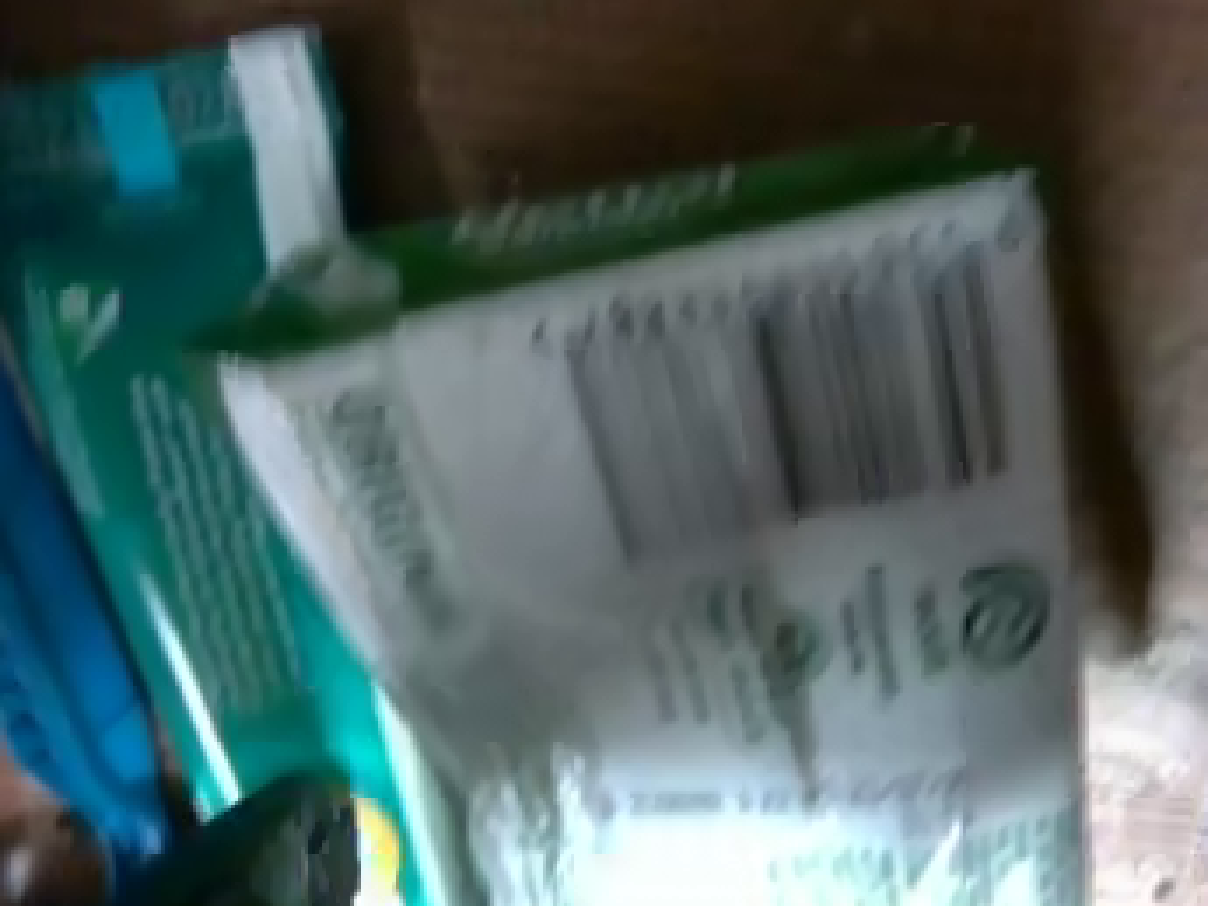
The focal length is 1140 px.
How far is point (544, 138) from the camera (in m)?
0.095
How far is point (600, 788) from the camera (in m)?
0.080
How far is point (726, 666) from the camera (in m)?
0.076
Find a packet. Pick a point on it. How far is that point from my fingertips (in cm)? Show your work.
Where the fingertips would meet: pixel (729, 833), depth ≈ 9.5 cm
Packet: pixel (646, 418), depth ≈ 7.0 cm
Ahead = object depth - fingertip depth = 7.0 - 9.5 = -2.5 cm
Right of the fingertips ≈ -0.5 cm
Down from the fingertips ≈ -3.5 cm
Total distance = √(ahead² + right² + down²) = √((-2.5)² + (-0.5)² + (-3.5)²) = 4.3 cm
